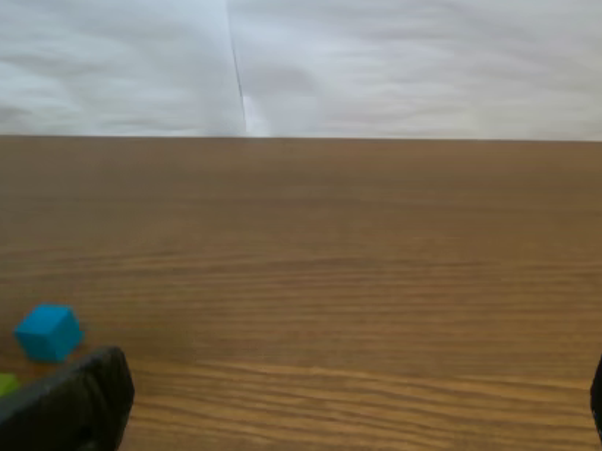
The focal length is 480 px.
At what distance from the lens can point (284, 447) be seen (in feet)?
0.892

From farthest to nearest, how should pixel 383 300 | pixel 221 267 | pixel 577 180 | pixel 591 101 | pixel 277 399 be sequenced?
pixel 591 101 → pixel 577 180 → pixel 221 267 → pixel 383 300 → pixel 277 399

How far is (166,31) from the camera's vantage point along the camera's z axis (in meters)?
0.612

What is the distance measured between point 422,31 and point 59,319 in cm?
46.1

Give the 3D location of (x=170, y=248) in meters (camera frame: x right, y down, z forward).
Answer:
(-0.118, 0.021, 0.457)

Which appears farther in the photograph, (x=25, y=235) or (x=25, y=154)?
(x=25, y=154)

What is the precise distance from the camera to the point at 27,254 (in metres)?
0.472

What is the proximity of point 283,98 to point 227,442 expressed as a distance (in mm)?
451

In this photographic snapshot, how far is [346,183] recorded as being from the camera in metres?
0.528

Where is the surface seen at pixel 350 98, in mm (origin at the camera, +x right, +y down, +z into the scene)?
(64, -161, 605)

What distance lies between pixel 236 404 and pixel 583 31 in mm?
519

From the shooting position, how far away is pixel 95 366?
9.2cm

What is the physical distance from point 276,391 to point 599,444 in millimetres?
189

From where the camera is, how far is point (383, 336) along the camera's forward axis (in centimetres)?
33.4

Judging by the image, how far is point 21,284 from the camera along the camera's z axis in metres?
0.433

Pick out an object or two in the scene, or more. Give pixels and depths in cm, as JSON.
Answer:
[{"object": "blue cube", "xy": [47, 331], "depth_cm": 34.3}]

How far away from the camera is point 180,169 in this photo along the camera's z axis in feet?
1.964

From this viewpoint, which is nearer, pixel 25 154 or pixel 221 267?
pixel 221 267
